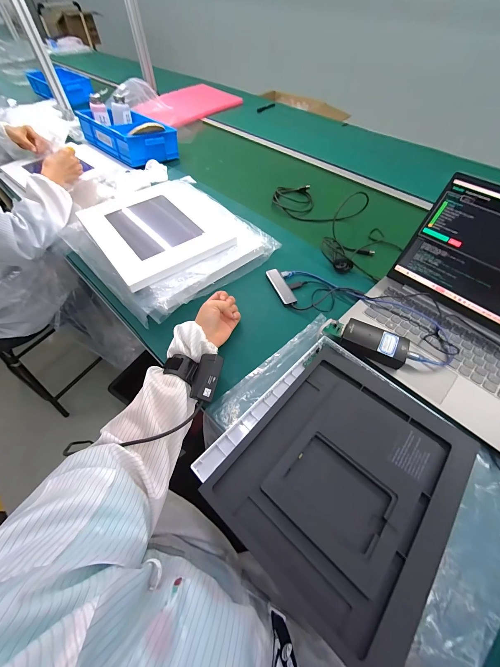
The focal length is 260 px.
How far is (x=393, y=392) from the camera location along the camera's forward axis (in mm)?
410

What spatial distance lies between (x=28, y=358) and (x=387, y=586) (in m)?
1.68

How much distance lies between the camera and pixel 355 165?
37.87 inches

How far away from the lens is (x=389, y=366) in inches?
17.40

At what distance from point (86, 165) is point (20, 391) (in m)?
1.18

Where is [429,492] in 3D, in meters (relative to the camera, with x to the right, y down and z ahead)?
(0.223, 0.198, 0.324)

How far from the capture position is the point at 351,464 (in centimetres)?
34.9

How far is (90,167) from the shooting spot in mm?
833

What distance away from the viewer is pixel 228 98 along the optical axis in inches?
50.13

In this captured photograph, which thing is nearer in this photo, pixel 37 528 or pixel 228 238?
pixel 37 528

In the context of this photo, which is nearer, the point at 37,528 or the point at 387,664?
the point at 37,528

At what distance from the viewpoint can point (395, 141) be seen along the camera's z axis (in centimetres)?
102.4

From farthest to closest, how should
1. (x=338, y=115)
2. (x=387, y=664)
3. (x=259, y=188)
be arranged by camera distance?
(x=338, y=115) → (x=259, y=188) → (x=387, y=664)

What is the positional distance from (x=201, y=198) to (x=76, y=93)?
1.35m

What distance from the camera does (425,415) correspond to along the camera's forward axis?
1.270 feet

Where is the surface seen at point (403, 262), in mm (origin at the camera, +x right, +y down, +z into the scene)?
(323, -150, 549)

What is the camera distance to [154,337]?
50.9 centimetres

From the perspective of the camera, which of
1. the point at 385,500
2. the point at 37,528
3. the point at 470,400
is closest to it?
the point at 37,528

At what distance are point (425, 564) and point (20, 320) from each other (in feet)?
3.91

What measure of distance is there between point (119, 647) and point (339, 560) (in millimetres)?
227

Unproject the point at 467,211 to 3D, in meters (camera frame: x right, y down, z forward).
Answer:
(0.385, -0.215, 0.461)

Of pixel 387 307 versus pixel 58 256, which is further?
pixel 58 256

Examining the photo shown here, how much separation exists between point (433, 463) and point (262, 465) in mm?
226
